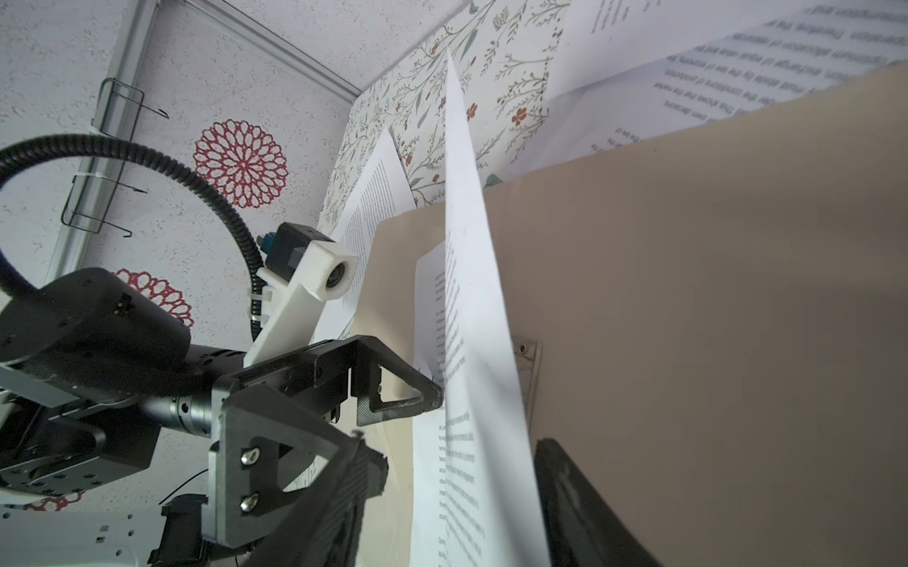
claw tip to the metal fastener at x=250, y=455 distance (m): 0.112
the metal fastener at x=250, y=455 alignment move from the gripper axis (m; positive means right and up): -0.093, -0.051
